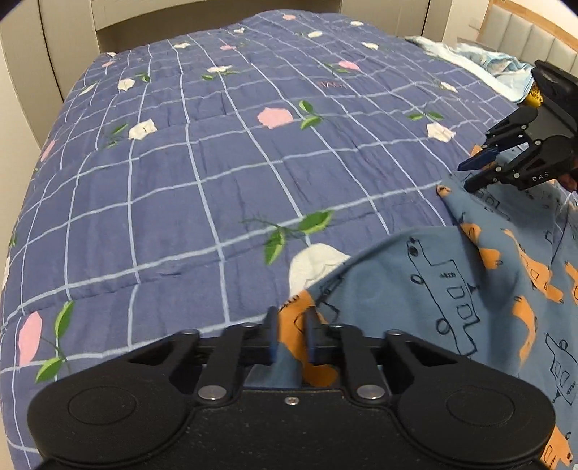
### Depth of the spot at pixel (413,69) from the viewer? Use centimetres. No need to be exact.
47 centimetres.

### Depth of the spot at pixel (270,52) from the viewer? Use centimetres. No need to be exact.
49 centimetres.

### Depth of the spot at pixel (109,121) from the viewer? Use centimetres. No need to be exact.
30 centimetres.

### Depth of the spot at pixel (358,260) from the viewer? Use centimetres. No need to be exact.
18 centimetres.

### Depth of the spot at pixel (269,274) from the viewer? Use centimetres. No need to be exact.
18 centimetres.

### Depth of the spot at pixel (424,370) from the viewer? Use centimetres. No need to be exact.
7 centimetres.

